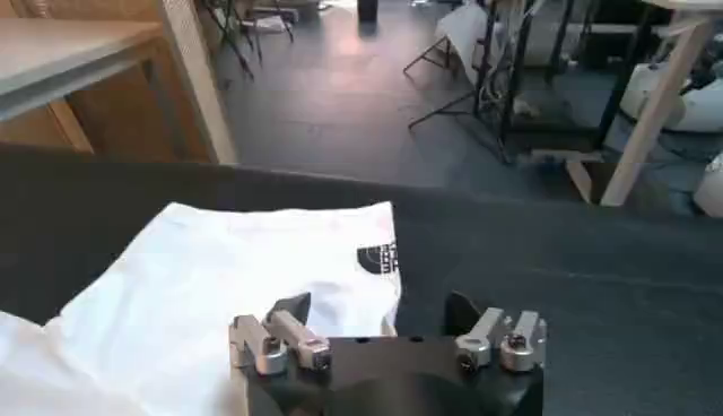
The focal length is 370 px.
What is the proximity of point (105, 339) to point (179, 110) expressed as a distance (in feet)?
3.03

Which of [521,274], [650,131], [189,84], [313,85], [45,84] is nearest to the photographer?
[521,274]

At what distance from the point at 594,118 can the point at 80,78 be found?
7.978 ft

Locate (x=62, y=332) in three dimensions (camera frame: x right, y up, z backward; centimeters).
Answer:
(-16.6, -6.6, -20.0)

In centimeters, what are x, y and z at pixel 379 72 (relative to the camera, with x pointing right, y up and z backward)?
(11.8, 110.5, -291.0)

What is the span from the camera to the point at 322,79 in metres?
2.82

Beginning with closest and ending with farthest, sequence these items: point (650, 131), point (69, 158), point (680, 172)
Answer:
point (69, 158), point (650, 131), point (680, 172)

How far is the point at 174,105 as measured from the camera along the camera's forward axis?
985mm

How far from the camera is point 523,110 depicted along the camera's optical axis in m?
2.26

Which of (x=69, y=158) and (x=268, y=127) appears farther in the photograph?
(x=268, y=127)

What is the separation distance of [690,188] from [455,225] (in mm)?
1970

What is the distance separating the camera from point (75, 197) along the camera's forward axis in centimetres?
30.0

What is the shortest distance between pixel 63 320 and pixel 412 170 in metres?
1.71

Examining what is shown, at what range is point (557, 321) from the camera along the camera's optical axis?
0.20m

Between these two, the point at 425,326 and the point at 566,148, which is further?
the point at 566,148

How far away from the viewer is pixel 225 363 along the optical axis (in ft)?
0.61

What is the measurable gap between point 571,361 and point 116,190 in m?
0.35

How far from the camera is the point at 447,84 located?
2702 mm

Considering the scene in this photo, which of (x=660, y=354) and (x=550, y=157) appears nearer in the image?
(x=660, y=354)

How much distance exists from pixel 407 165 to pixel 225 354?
173.1 centimetres

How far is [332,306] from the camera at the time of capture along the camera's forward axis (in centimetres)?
21.1

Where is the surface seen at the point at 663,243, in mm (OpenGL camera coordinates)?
(201, -20, -244)

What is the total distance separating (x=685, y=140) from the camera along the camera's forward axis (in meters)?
1.95
